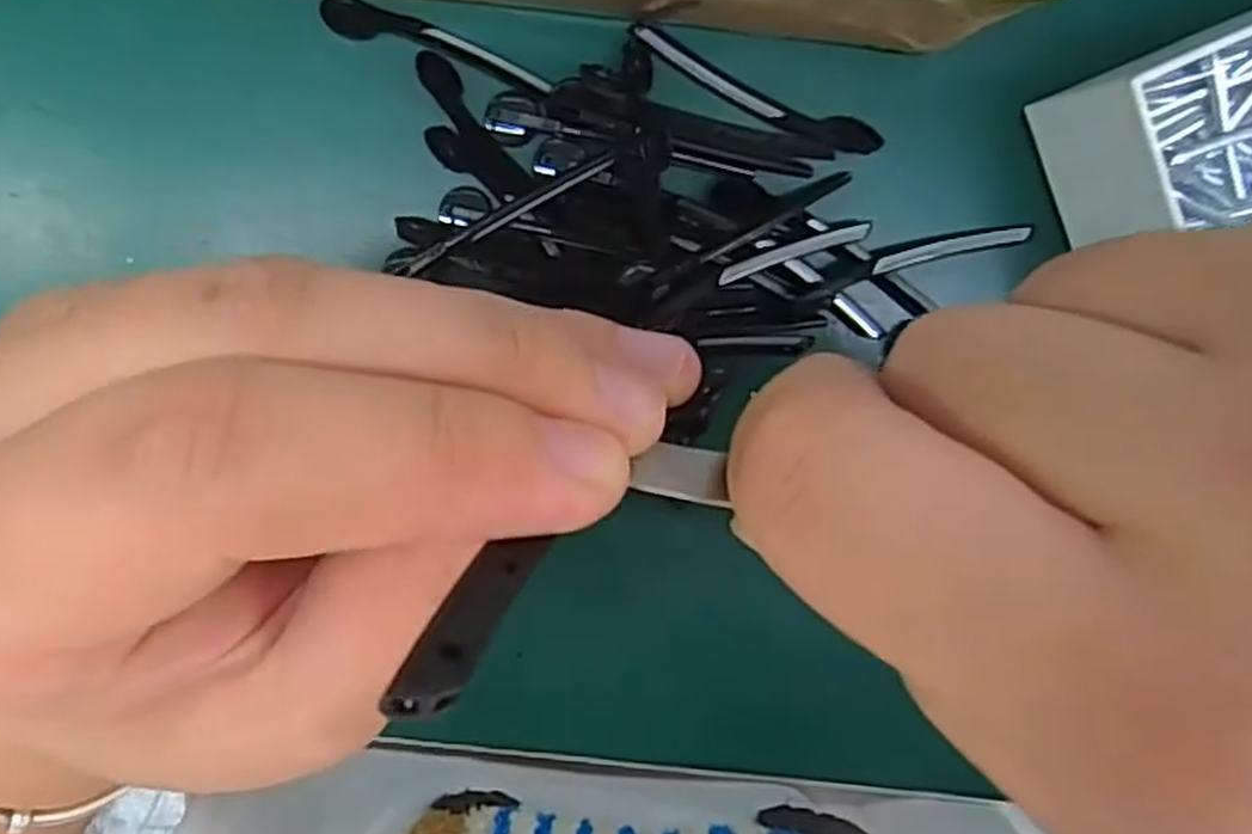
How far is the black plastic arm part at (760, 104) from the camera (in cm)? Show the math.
Edge pixels: (632, 35), (877, 151)
Physical size ≈ 7.5 cm
Size in the image = √((877 - 632)² + (151 - 35)²) = 271 px
Focal length ≈ 880 px
Distance = focal length × physical size / size in the image = 880 × 7.5 / 271 = 24.4 cm
